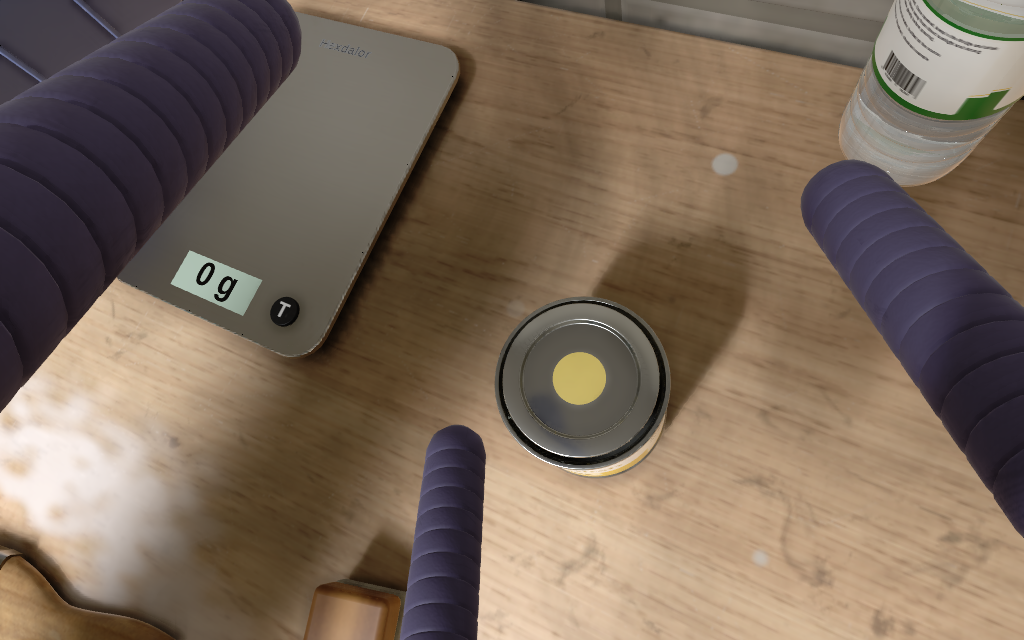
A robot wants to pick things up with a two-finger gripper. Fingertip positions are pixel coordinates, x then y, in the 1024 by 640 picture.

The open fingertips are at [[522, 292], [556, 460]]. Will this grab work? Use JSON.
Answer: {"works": false, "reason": "finger_hits_object"}

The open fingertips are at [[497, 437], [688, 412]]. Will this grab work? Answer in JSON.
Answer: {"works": true}

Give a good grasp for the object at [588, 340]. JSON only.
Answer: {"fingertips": [[500, 436], [673, 344]]}

